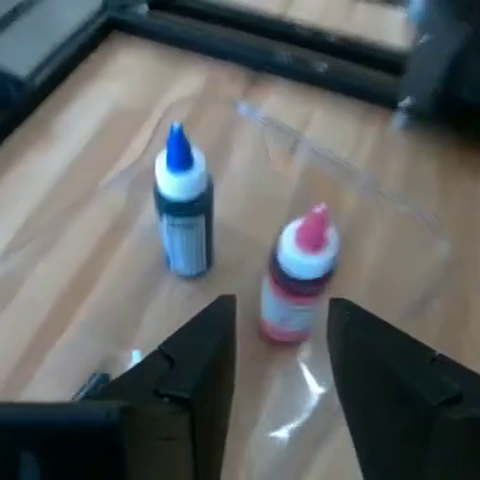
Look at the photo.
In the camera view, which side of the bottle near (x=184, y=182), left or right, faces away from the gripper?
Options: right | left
left

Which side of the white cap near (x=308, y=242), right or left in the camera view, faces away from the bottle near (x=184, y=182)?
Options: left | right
right

